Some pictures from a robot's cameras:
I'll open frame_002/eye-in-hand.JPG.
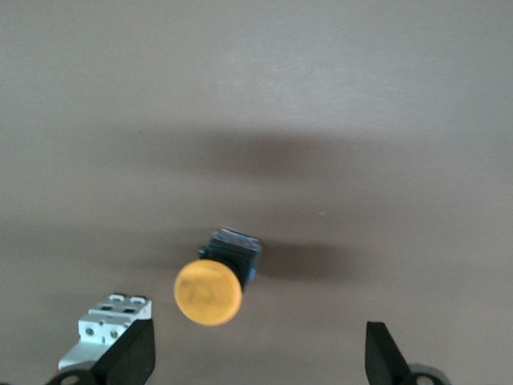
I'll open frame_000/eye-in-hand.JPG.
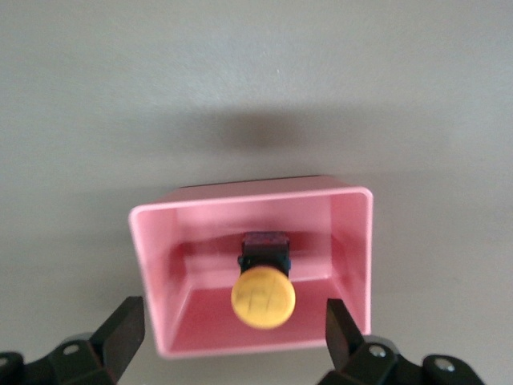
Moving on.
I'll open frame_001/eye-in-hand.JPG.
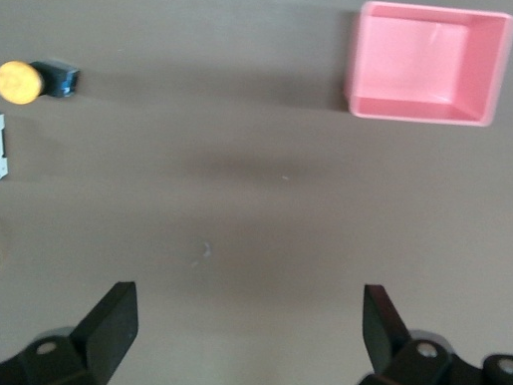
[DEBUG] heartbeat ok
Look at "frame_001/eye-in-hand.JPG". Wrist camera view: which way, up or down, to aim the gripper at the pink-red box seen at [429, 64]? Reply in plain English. In image space, the end effector points at the pink-red box seen at [429, 64] after moving up.
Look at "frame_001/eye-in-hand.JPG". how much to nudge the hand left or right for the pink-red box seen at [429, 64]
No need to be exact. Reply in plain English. The lateral shift required before the jaws line up with the pink-red box seen at [429, 64] is 187 mm to the right.
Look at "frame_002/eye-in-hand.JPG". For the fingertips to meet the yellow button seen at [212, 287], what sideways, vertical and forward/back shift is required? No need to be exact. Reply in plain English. Your fingertips get to the yellow button seen at [212, 287] if you move the hand 31 mm to the left, 6 mm up and 40 mm forward.
